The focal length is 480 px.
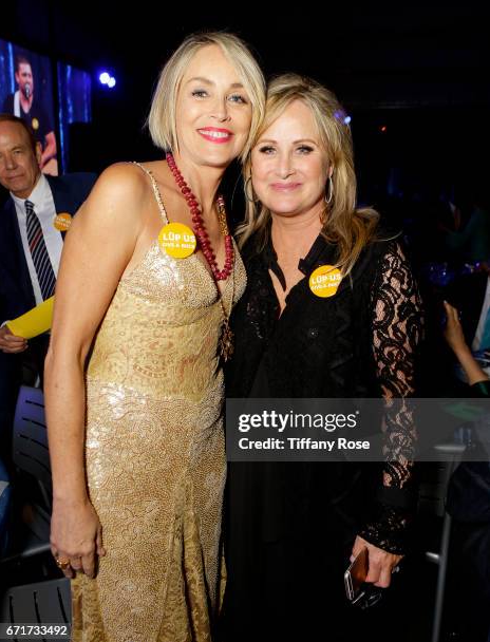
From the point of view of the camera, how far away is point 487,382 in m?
2.04

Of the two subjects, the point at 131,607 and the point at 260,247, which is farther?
the point at 260,247

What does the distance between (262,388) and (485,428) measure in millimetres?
742

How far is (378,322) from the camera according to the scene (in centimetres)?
141

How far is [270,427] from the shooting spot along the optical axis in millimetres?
1590

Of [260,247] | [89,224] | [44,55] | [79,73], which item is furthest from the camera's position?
[79,73]

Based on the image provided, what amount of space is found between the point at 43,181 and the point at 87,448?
240 centimetres

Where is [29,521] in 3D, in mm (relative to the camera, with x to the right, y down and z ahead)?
(-977, 905, 2183)

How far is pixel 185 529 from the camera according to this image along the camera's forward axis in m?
1.46

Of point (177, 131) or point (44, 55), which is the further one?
point (44, 55)

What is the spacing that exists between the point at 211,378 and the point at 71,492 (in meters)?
0.49

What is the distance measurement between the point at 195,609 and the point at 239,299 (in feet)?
3.24

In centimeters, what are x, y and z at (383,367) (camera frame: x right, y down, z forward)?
(42, 14, 144)

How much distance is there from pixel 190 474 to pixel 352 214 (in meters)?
0.97

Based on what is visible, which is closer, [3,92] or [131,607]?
[131,607]

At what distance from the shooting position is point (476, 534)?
4.88 ft

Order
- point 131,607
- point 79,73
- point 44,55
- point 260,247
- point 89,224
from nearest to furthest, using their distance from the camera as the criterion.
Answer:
point 89,224, point 131,607, point 260,247, point 44,55, point 79,73

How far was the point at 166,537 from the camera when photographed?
4.61 ft

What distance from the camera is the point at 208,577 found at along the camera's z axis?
1.57 m

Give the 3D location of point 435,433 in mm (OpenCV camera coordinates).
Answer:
(700, 413, 1773)

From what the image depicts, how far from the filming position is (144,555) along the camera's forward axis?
1.37m

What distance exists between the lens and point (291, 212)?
158cm

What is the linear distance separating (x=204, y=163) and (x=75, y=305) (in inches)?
23.6
